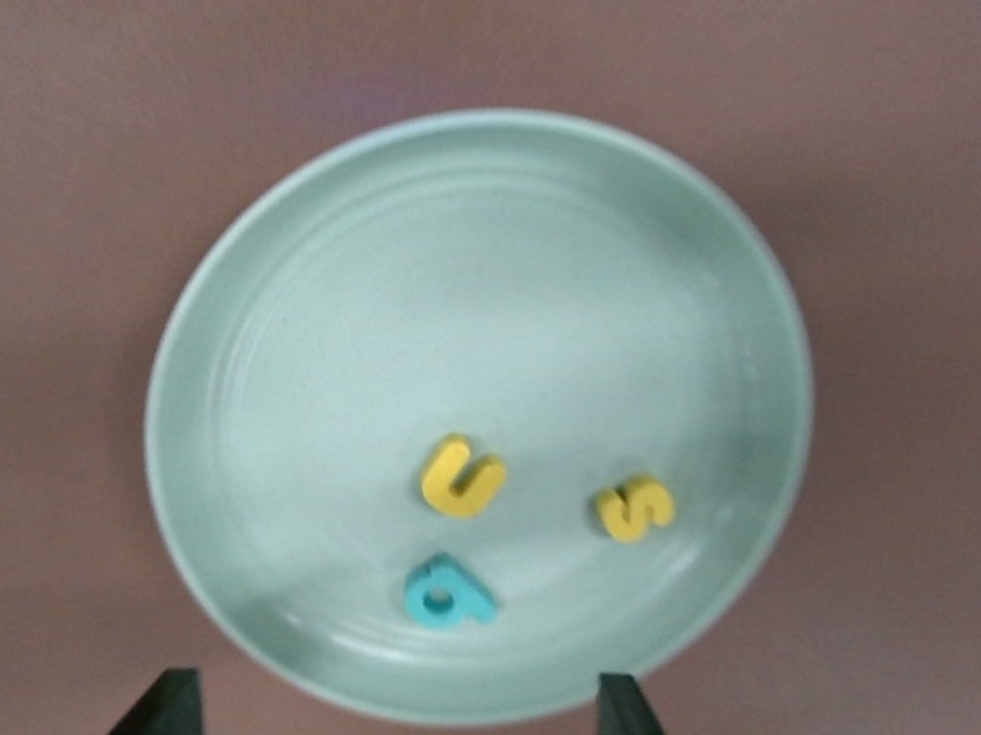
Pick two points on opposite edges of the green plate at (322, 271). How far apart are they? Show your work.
Physical size ≈ 19.6 cm
Edge pixels: (172, 557), (783, 277)
Apparent size = √((783 − 172)² + (557 − 277)²) = 672 px
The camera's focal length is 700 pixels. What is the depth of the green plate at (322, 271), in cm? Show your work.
Depth = focal length × physical size / apparent size = 700 × 19.6 / 672 = 20.4 cm
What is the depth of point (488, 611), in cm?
24.8
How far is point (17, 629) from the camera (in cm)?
24.3
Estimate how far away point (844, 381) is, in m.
0.236
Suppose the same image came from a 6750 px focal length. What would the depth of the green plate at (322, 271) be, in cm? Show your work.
Depth = focal length × physical size / apparent size = 6750 × 19.6 / 672 = 196.9 cm
